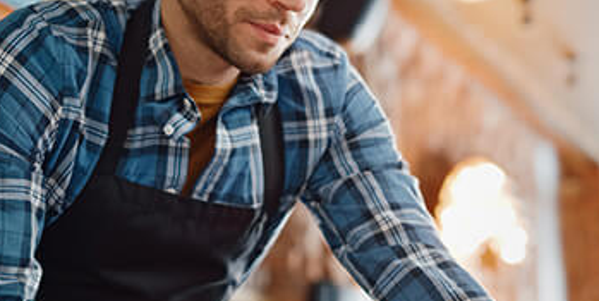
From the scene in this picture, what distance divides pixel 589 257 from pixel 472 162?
9.23 feet

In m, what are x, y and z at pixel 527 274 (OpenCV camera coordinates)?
(1.31, 0.71, 6.05)

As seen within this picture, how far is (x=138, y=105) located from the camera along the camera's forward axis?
4.17 ft

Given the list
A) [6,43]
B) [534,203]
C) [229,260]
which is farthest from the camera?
[534,203]

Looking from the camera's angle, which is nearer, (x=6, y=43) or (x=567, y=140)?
(x=6, y=43)

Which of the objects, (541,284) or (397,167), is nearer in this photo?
(397,167)

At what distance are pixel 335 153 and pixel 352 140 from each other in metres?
0.03

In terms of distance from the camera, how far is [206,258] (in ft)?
4.34

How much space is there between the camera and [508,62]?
5691 millimetres

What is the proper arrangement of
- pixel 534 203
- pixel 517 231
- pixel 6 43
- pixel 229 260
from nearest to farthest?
pixel 6 43
pixel 229 260
pixel 517 231
pixel 534 203

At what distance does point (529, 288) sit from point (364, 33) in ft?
10.3

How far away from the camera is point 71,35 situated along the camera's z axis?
1.22 metres

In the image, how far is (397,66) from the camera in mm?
4593

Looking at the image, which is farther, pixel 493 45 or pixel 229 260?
pixel 493 45

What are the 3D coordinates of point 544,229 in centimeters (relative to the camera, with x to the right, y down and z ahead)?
(159, 51, 683)

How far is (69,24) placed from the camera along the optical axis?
4.04 ft

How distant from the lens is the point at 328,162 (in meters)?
1.43

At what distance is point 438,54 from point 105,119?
161 inches

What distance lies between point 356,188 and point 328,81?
0.16 metres

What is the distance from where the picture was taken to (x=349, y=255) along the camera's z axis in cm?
138

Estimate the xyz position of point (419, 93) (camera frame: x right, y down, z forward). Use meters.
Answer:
(0.55, -0.26, 4.86)

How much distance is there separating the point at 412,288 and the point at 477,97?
14.8 feet

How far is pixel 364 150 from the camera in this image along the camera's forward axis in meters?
1.42
